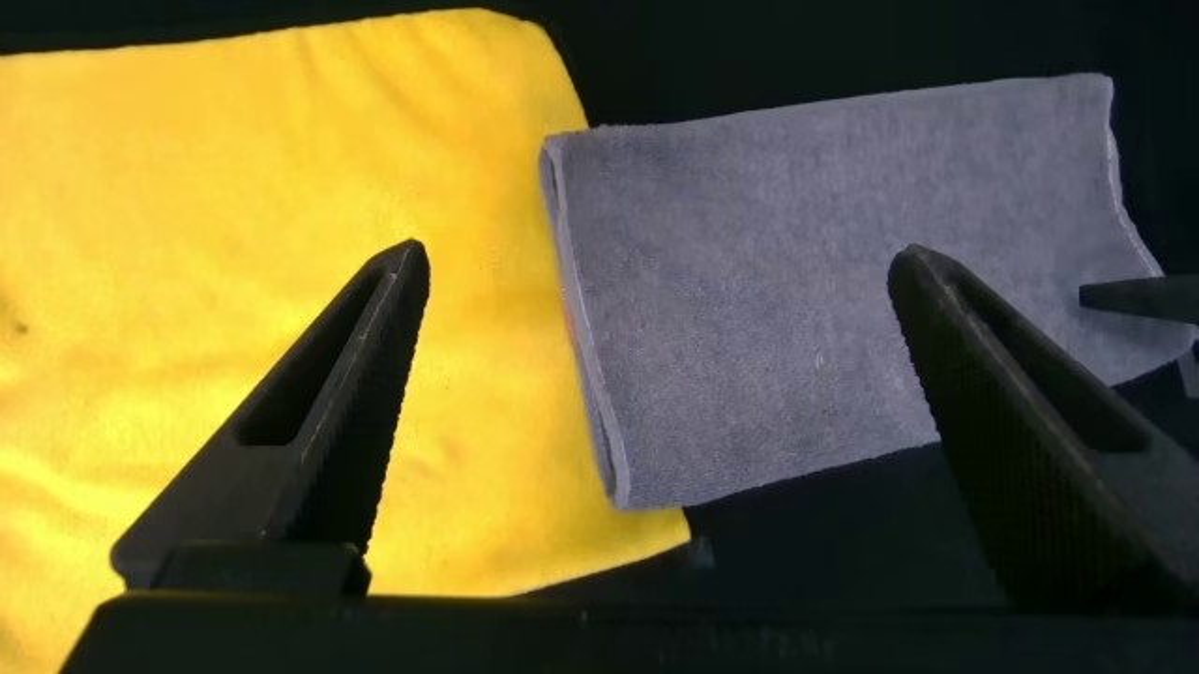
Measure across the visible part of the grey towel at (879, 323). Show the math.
True size ≈ 18.2 cm
Endpoints: (835, 101), (904, 447)
Apparent size = √((904 − 835)² + (447 − 101)²) = 353 px
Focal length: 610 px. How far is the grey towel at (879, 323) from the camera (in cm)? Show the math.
Distance from the camera = focal length × true size ÷ apparent size = 610 × 18.2 ÷ 353 = 31.5 cm
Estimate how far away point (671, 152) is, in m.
0.297
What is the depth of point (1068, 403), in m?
0.089
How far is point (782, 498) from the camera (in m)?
0.289
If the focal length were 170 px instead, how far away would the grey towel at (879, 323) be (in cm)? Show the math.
Distance from the camera = focal length × true size ÷ apparent size = 170 × 18.2 ÷ 353 = 8.8 cm
